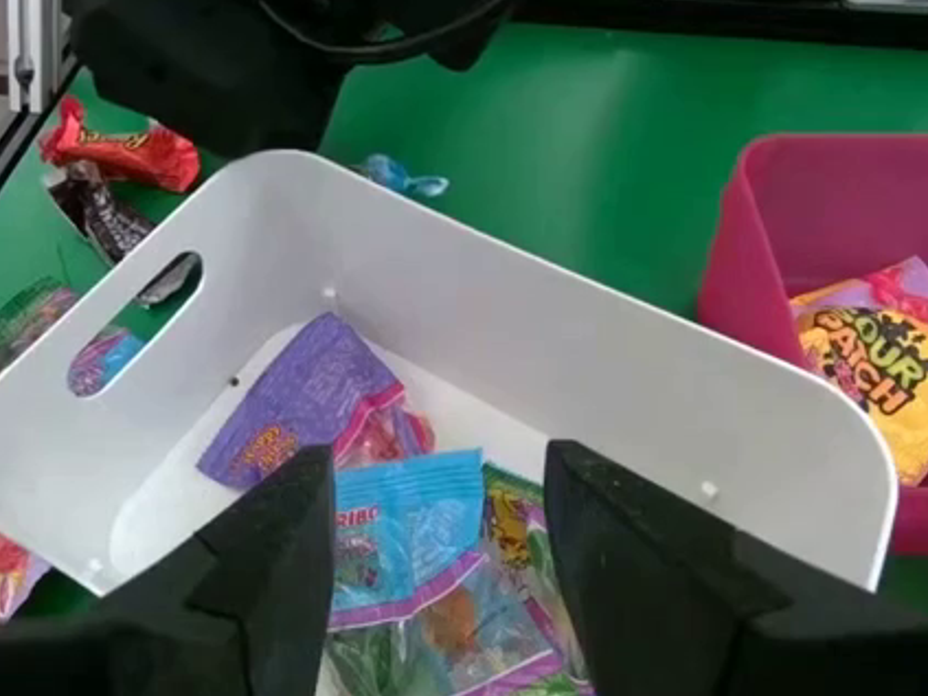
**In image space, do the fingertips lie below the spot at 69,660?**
no

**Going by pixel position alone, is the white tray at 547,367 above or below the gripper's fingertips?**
above

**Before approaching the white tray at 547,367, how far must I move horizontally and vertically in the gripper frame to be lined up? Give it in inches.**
right: 1.8, down: 0.8

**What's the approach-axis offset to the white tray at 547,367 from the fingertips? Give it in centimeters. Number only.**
10.7

